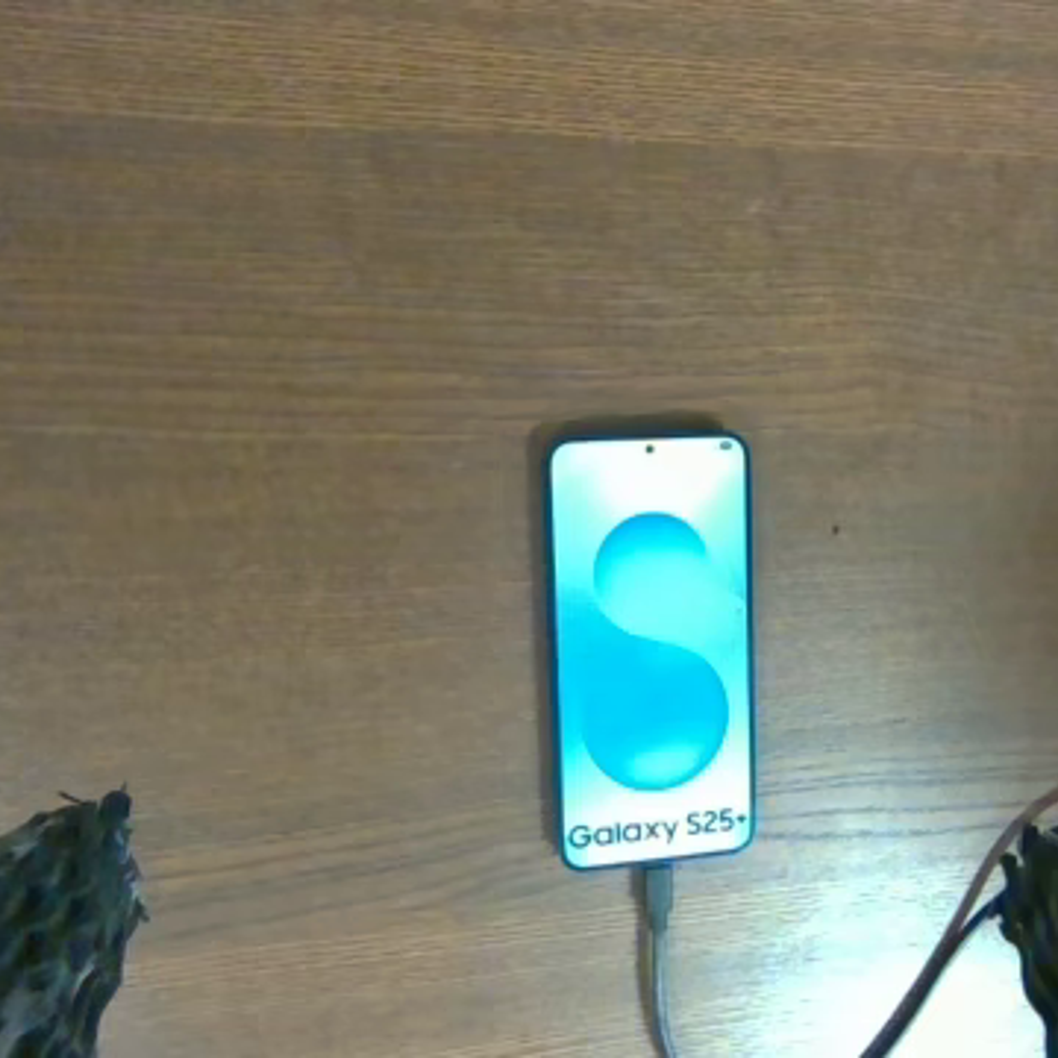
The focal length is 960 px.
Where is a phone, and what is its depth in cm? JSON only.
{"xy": [650, 495], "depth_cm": 34.2}
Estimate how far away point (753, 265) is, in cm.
35.5
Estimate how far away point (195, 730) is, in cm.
32.3
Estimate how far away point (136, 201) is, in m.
0.31
